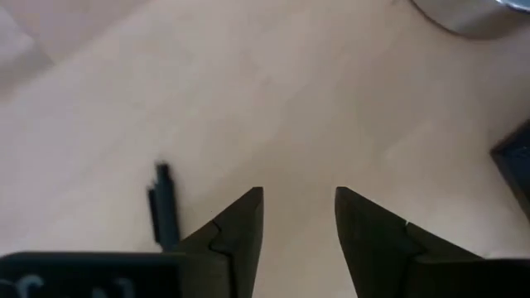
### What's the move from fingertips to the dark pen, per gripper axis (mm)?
left by 62 / down by 17 / forward by 21

